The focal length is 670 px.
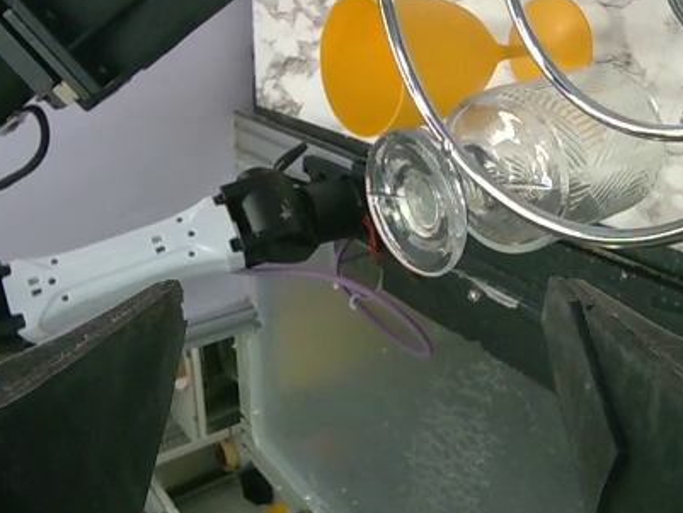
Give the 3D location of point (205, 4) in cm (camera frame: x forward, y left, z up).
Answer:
(29.0, 6.0, 11.1)

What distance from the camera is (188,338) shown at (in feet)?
3.204

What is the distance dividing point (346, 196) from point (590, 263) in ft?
0.915

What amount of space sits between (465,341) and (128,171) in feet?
1.642

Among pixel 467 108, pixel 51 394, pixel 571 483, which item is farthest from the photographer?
pixel 571 483

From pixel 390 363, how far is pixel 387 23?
54.4cm

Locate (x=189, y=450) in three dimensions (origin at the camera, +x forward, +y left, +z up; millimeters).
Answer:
(2779, 599, -770)

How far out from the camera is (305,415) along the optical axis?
3.105ft

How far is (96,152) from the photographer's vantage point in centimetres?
83.8

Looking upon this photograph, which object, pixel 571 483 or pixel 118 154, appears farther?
pixel 118 154

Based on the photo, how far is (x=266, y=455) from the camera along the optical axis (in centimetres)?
110.2

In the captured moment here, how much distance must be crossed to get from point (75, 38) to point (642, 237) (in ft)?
0.790

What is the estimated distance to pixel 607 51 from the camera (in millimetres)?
420

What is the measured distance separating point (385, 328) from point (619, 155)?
485 millimetres

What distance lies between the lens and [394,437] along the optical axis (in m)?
0.758

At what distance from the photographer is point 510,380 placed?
575mm

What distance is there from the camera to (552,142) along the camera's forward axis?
0.785 ft

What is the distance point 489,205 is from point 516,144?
0.029m

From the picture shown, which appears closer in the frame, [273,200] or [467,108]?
[467,108]

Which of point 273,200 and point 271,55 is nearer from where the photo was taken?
point 273,200

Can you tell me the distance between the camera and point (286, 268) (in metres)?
0.871

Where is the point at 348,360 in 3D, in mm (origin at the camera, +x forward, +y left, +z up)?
(809, -9, -122)

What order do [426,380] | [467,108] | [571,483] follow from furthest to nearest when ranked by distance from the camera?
[426,380]
[571,483]
[467,108]
